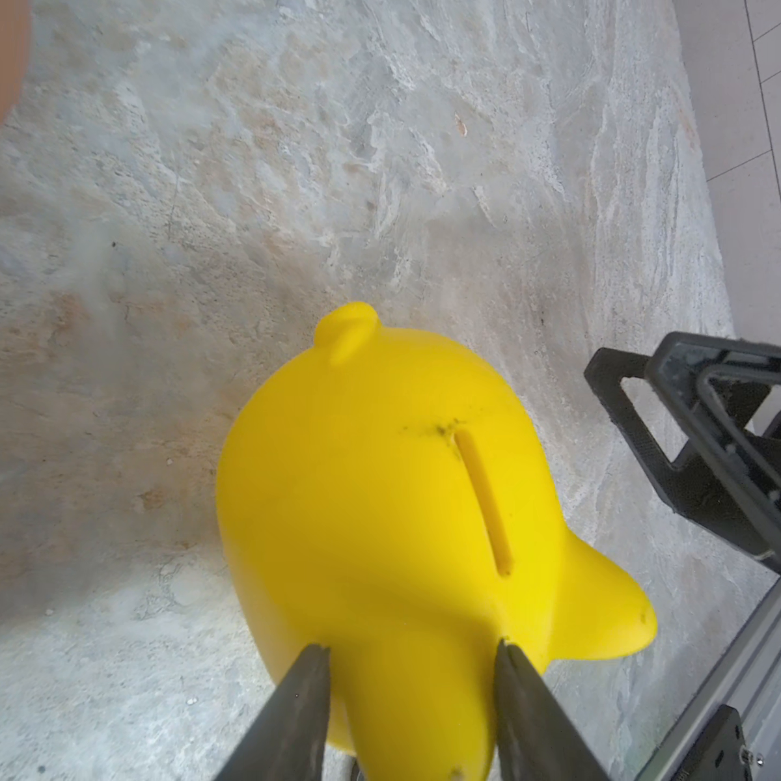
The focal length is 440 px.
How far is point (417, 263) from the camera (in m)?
0.22
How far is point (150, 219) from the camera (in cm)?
15.4
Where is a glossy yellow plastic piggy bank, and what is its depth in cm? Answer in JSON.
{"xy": [406, 551], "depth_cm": 8.9}
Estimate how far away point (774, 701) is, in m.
0.39
